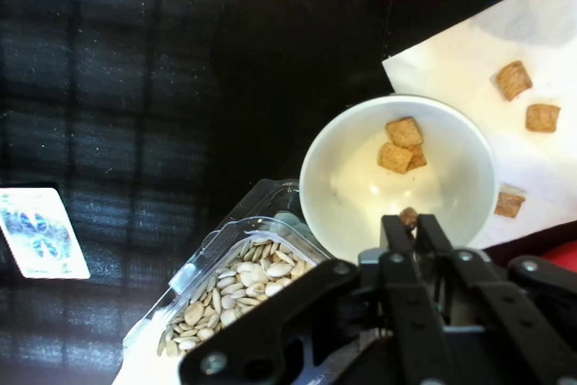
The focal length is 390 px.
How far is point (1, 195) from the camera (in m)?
0.322
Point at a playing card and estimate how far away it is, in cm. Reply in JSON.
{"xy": [32, 217], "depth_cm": 32.9}
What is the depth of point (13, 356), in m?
0.407
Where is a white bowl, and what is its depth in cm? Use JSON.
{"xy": [352, 191], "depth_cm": 27.5}
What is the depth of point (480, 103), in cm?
26.2
